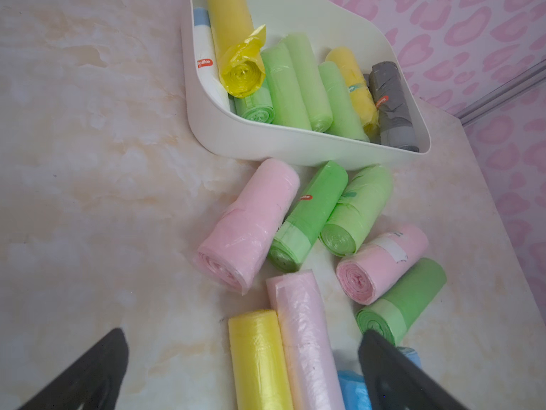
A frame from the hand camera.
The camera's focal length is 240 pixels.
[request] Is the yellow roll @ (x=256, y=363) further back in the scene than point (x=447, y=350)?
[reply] no
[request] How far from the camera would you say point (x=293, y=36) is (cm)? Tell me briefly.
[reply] The camera is 36.3 cm from point (x=293, y=36).
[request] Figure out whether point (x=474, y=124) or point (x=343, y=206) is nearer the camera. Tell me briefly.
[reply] Point (x=343, y=206) is closest.
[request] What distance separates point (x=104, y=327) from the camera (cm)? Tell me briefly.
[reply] About 16.9 cm from the camera.
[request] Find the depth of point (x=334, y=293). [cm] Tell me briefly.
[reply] Roughly 29.7 cm.
